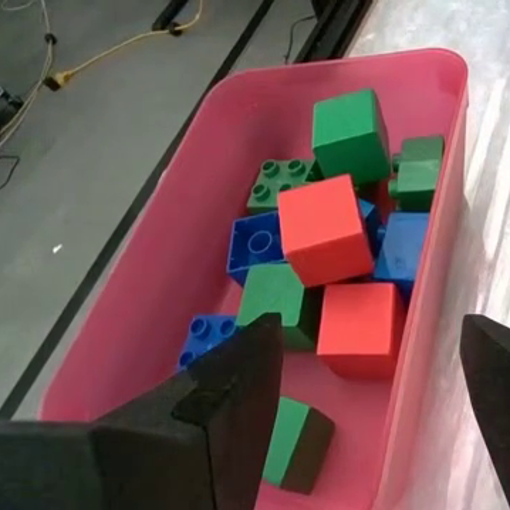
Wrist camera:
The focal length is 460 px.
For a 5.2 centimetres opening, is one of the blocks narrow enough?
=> Yes
